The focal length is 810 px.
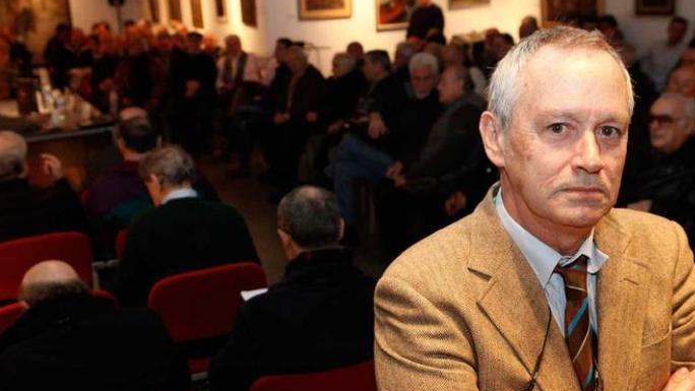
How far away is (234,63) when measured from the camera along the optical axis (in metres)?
10.3

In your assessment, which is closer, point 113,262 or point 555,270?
point 555,270

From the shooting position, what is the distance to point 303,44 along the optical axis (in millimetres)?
10483

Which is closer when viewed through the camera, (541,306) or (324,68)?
(541,306)

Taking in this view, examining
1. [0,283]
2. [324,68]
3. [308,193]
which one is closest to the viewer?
[308,193]

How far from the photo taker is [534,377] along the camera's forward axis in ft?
4.08

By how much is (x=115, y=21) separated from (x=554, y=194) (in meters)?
18.0

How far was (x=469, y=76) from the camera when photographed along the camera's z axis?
579 cm

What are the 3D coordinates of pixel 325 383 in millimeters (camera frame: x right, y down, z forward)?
(-64, 554, 2366)

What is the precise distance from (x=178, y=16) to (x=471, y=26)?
6.07 m

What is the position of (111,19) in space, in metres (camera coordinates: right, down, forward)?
(-5.16, -3.84, 17.85)

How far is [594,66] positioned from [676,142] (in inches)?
125

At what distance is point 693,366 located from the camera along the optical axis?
1390mm

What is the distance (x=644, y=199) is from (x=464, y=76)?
5.91 ft

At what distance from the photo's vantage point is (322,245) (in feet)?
9.78

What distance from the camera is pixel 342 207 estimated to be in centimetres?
646

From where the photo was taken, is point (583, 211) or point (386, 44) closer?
point (583, 211)

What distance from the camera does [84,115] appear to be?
7654 mm

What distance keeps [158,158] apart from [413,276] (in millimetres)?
2904

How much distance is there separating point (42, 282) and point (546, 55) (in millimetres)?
2096

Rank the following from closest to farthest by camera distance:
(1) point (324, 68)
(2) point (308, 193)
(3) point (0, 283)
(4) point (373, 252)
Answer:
(2) point (308, 193) < (3) point (0, 283) < (4) point (373, 252) < (1) point (324, 68)

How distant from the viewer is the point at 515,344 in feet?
4.03

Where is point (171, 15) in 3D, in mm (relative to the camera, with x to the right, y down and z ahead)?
(-3402, -3471, 15753)
